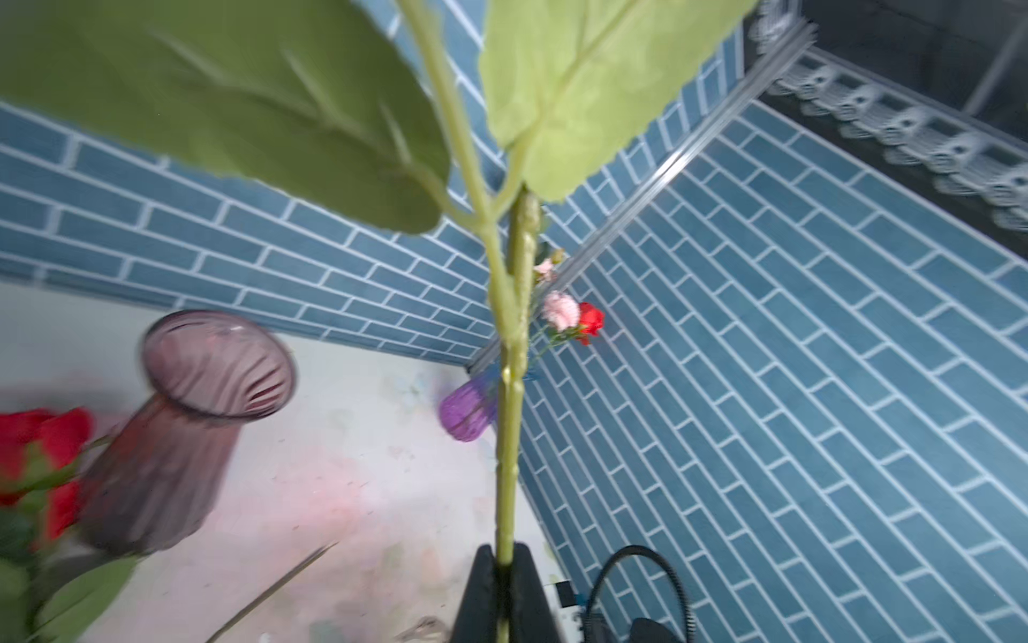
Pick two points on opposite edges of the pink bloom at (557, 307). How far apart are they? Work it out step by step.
Real span ~ 8.2 cm
Edge pixels: (546, 295), (575, 326)
Span in pixels = sqrt((575 - 546)**2 + (326 - 295)**2) = 42 px
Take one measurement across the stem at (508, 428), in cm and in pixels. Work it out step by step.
Real span ~ 8.0 cm
Edge pixels: (497, 580), (527, 191)
Span in pixels = sqrt((527 - 497)**2 + (580 - 191)**2) = 390 px
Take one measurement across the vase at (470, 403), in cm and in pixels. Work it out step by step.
Real span ~ 9.6 cm
Edge pixels: (459, 388), (487, 427)
Span in pixels = sqrt((487 - 459)**2 + (427 - 388)**2) = 48 px
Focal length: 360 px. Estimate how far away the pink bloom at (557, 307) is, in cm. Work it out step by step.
Depth = focal length * real span / span in pixels = 360 * 8.2 / 42 = 70.3 cm
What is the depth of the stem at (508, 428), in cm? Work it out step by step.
Depth = focal length * real span / span in pixels = 360 * 8.0 / 390 = 7.4 cm
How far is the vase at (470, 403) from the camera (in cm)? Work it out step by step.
Depth = focal length * real span / span in pixels = 360 * 9.6 / 48 = 72.0 cm
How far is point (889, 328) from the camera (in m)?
0.558
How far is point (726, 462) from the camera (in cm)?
66.0
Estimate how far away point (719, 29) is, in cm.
6.5
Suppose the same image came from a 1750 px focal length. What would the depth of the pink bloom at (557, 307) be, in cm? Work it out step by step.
Depth = focal length * real span / span in pixels = 1750 * 8.2 / 42 = 341.7 cm
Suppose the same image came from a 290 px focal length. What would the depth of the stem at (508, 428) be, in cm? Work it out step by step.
Depth = focal length * real span / span in pixels = 290 * 8.0 / 390 = 5.9 cm
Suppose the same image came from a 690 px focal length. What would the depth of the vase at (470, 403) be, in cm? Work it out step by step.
Depth = focal length * real span / span in pixels = 690 * 9.6 / 48 = 138.0 cm
